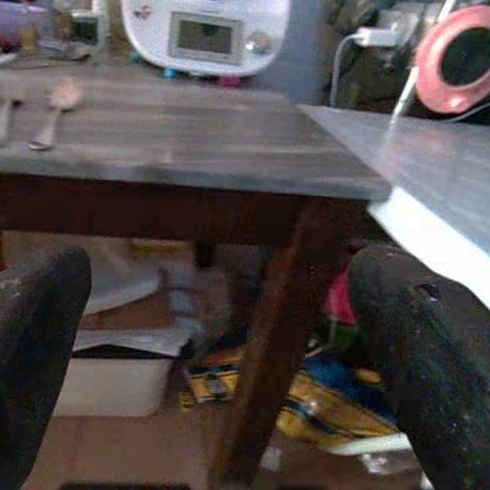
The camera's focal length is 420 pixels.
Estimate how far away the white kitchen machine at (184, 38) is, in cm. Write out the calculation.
True size ~ 25.2 cm
Edges: (129, 38), (284, 38)
Size in the image = 284 - 129 = 155 px
Depth = focal length * true size / size in the image = 420 * 25.2 / 155 = 68.3 cm
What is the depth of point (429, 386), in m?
0.070
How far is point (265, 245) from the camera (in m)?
0.419
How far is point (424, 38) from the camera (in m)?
0.653
